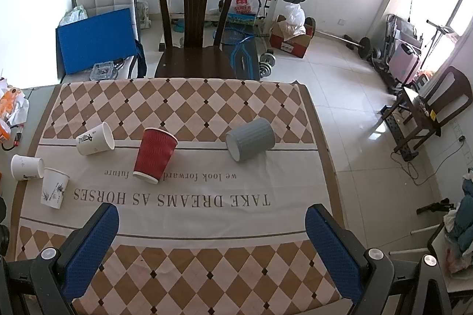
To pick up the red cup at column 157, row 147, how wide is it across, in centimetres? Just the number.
7.4

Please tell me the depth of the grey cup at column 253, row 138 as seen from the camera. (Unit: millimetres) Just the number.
524

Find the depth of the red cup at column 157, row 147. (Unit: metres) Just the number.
0.495

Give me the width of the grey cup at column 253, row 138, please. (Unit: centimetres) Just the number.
7.6

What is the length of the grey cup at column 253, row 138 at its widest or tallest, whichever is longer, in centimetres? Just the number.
11.9

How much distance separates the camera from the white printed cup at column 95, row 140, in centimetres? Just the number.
50.7

